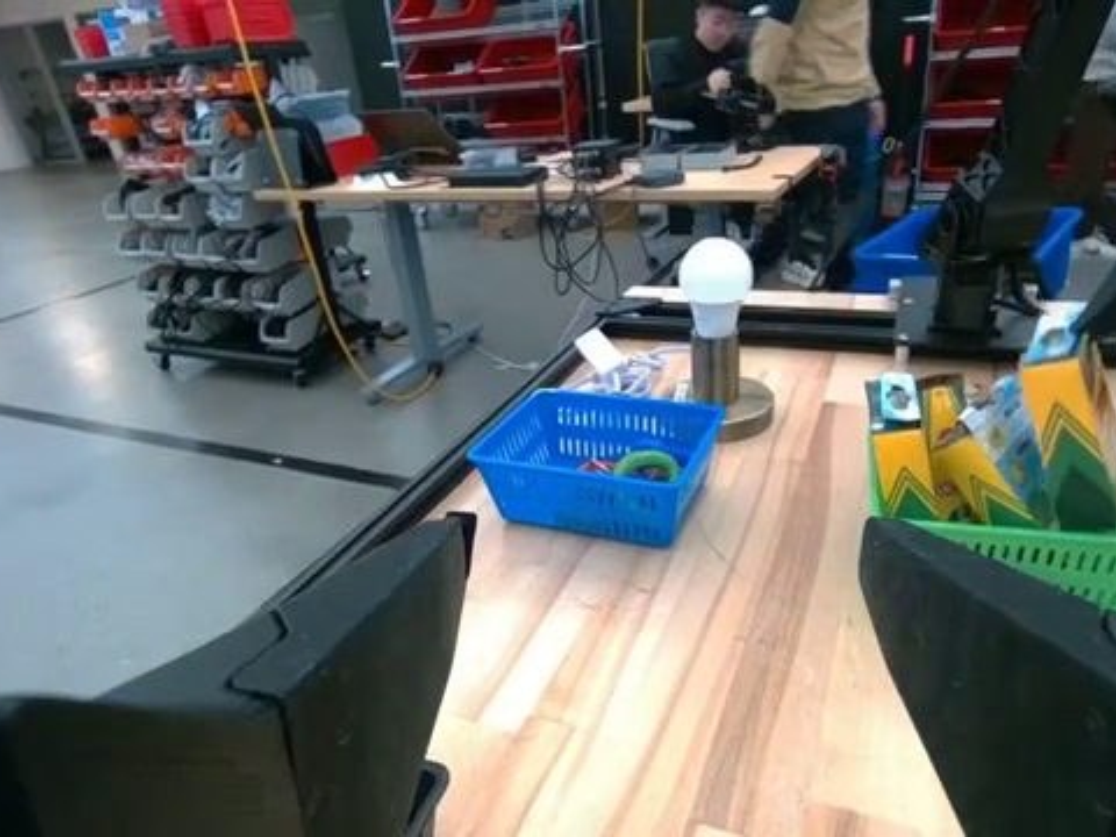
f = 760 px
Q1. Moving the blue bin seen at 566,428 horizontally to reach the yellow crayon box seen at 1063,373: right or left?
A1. Right

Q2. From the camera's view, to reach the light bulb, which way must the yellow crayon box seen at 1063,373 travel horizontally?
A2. Left

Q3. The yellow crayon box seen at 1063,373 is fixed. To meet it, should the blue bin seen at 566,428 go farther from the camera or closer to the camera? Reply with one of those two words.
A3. Closer

